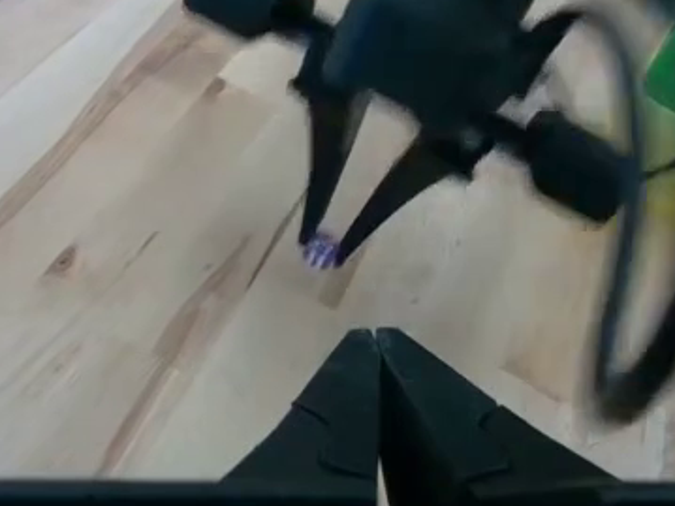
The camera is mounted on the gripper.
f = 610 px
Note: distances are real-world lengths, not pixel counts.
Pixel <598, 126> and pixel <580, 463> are 42 cm apart.
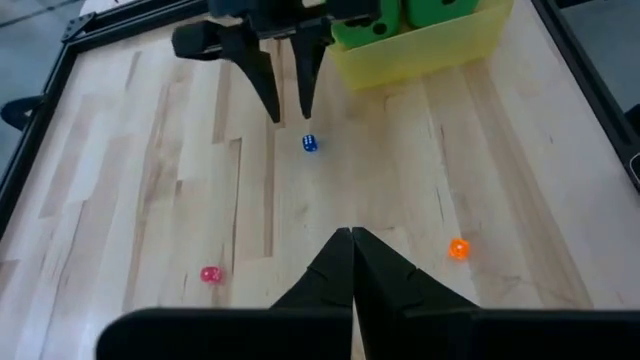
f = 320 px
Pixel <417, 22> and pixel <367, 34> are 8 cm apart.
